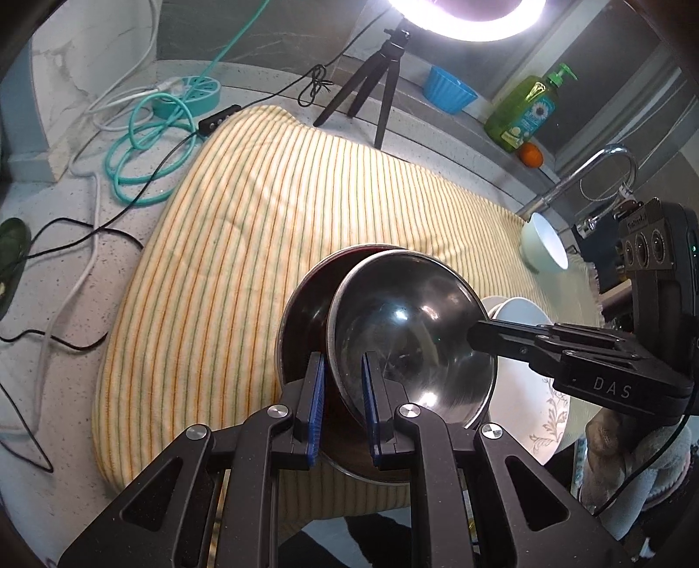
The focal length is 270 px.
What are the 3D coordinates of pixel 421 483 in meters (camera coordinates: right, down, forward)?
(0.018, 0.046, 0.050)

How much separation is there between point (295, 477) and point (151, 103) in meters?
0.504

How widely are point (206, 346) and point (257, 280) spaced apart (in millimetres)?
65

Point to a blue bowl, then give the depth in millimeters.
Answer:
(450, 90), 370 millimeters

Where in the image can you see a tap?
(581, 175)

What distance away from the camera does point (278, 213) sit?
0.232m

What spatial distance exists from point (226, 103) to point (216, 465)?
475mm

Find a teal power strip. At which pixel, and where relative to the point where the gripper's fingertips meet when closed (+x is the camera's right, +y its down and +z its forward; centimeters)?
[184, 94], offset (-23.5, -31.9, 13.0)

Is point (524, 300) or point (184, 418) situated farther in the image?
point (524, 300)

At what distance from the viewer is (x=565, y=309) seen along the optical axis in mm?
392

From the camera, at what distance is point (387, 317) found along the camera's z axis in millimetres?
165

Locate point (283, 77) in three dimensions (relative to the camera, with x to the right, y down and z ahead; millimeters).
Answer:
(-109, -373, 355)

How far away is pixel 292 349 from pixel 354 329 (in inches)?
1.59

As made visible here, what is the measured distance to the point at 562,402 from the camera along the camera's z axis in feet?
0.726

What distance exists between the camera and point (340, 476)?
164 millimetres

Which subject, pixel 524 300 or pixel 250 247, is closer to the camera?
pixel 250 247

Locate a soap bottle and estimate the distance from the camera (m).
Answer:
(524, 109), 0.370 m

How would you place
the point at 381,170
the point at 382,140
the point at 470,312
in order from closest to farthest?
1. the point at 470,312
2. the point at 381,170
3. the point at 382,140

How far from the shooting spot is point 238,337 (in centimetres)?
18.0

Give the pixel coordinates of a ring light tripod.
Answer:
(368, 85)

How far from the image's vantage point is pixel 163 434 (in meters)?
0.130

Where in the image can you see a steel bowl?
[415,332]

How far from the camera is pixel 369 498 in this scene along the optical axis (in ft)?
0.530
